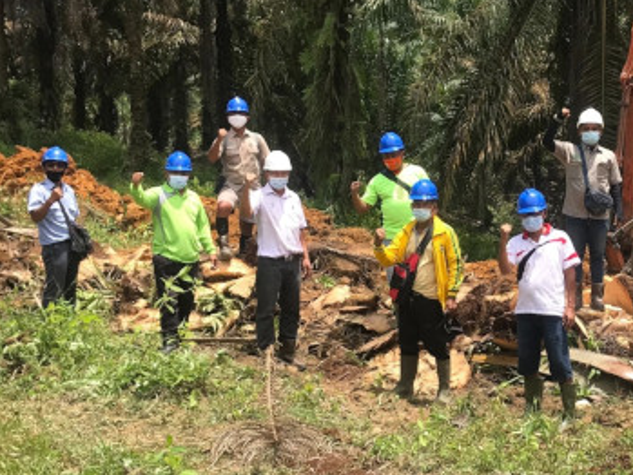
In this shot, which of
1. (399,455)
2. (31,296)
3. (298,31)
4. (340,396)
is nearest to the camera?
(399,455)

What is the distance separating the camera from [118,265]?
11653 mm

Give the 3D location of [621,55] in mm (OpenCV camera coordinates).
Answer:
(4734, -2848, 16881)

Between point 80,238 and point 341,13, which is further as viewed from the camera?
point 341,13

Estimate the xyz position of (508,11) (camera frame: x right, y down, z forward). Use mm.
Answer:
(3008, -3534, 17197)

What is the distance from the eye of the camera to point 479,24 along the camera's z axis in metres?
17.0

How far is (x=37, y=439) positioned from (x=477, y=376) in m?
3.92

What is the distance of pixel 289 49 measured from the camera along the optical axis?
872 inches

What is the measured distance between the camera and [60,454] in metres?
6.50

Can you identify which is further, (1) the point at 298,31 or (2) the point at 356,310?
(1) the point at 298,31

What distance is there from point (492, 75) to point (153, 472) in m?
12.2

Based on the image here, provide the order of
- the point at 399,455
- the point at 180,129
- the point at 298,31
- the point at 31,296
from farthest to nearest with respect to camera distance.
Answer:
the point at 180,129 → the point at 298,31 → the point at 31,296 → the point at 399,455

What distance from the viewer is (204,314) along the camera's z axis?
10.5 metres

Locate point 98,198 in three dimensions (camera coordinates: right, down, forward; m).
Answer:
(-2.91, -0.52, 15.55)

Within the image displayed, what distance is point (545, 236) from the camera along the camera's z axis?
782cm

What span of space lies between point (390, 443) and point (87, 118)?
2981cm

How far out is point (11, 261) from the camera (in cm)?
1132

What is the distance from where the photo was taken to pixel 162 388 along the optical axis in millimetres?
8038

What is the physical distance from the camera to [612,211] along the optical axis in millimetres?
10522

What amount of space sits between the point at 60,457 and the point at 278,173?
132 inches

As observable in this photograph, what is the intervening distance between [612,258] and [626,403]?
2.78m

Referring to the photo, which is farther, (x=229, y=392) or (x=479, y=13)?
(x=479, y=13)

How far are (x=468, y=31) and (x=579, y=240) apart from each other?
7.49 meters
